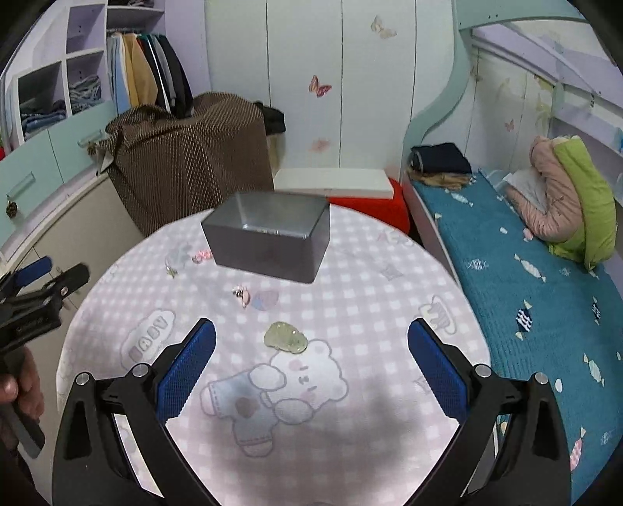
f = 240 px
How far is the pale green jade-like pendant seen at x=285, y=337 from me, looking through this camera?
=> 22 cm
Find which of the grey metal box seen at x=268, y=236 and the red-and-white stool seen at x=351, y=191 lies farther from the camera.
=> the red-and-white stool
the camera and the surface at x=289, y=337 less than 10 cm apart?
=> no
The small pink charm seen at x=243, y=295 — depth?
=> 27 cm
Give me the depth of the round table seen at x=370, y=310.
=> 25 cm
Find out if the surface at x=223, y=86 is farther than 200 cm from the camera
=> no
